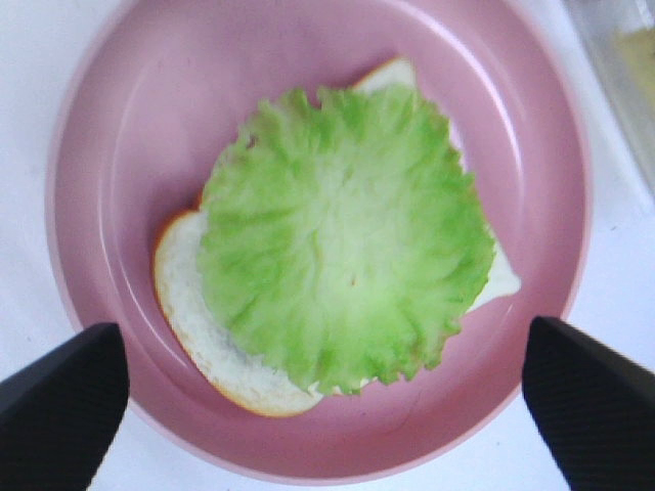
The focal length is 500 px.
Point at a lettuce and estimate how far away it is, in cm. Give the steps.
Pixel: (346, 253)
Edge pixels: (338, 90), (351, 393)
Apparent size = sqrt((351 - 338)**2 + (393 - 90)**2) = 303 px
Actual size ~ 11.9 cm
Depth = focal length * actual size / apparent size = 500 * 11.9 / 303 = 19.6 cm
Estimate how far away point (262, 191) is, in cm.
18.6
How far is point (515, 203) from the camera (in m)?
0.227
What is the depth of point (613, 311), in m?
0.254
